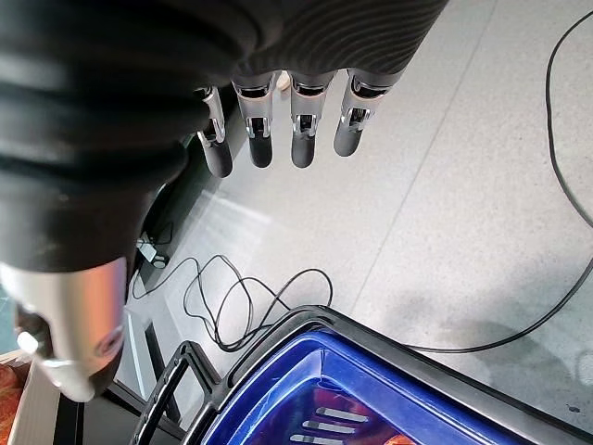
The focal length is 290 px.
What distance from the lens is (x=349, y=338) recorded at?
0.609 feet

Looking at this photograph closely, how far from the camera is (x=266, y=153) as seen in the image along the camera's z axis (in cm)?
18.2

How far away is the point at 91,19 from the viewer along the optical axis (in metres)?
0.038

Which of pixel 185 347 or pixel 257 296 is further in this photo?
pixel 257 296

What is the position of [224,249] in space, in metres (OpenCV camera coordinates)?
(-0.225, 0.058, 1.142)

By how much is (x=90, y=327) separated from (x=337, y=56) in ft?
0.299

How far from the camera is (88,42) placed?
0.124 feet

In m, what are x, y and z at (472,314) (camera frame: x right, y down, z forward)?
(0.311, 0.131, 0.478)

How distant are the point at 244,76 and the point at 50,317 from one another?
3.35 inches

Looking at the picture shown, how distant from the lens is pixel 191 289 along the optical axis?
1230 mm

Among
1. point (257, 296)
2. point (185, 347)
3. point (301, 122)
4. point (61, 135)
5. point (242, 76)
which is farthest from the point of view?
point (257, 296)

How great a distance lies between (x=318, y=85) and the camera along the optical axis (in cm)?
12.6

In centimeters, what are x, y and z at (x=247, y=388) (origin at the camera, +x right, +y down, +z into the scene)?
(-2.7, 12.4, 23.5)

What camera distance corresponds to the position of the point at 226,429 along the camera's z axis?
241 millimetres

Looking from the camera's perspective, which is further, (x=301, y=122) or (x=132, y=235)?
(x=301, y=122)

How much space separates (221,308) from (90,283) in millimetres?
967

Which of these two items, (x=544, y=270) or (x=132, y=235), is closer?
(x=132, y=235)

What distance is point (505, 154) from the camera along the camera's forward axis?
53.1 cm

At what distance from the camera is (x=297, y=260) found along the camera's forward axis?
780mm

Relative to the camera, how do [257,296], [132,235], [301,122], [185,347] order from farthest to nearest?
[257,296]
[185,347]
[301,122]
[132,235]

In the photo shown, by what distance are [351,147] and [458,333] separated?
44.5 centimetres

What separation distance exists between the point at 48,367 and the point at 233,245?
3.410 feet

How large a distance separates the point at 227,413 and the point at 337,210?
568mm
